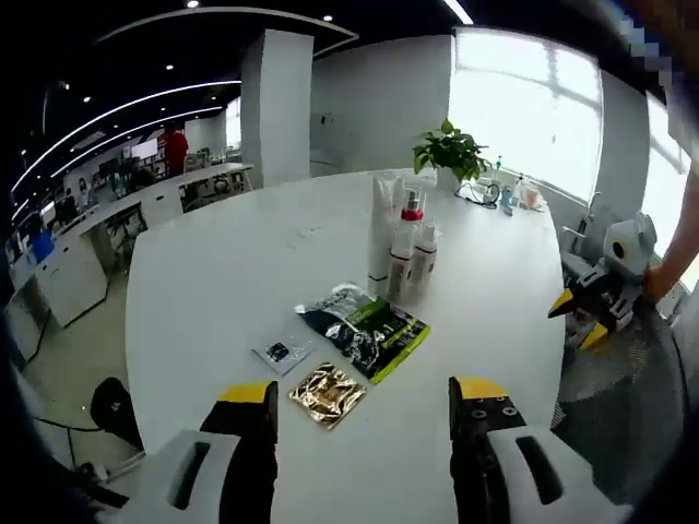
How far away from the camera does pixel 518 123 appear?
153.4 cm

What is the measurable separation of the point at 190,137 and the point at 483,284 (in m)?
6.439

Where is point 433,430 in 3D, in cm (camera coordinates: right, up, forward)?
(7.3, -15.5, 18.7)

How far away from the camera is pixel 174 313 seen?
0.288 m

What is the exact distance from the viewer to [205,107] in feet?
11.776

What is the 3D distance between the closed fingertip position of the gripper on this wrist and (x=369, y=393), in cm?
12.6

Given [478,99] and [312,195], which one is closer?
[312,195]

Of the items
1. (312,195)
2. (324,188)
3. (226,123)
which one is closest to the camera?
(312,195)

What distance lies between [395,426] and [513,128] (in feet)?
8.690

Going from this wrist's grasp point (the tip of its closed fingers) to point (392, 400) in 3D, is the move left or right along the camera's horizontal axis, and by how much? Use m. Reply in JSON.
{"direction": "right", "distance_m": 0.037}

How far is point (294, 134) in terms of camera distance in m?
2.344

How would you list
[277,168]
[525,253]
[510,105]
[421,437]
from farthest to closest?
[277,168]
[510,105]
[525,253]
[421,437]

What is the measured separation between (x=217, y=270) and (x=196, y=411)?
293 mm

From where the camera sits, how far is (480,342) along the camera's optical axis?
0.931 feet

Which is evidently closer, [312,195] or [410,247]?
[410,247]

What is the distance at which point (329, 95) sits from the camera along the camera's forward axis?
2.634 meters

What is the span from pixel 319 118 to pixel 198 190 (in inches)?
90.67

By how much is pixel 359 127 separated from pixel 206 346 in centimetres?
318.9

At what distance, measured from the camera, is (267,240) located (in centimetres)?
50.1

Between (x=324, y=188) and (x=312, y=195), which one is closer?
(x=312, y=195)

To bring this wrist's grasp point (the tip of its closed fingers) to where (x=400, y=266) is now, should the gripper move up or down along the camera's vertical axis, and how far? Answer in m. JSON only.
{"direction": "up", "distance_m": 0.063}

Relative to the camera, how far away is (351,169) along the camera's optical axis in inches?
119.54

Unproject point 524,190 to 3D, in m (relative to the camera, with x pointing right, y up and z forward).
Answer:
(1.037, 0.543, 1.111)

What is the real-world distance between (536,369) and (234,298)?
1.554 ft

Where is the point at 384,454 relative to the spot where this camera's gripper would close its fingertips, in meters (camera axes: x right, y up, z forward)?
(0.025, -0.116, 0.043)

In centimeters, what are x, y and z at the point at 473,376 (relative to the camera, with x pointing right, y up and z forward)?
(13.8, -12.2, 24.0)

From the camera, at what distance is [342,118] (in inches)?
106.87
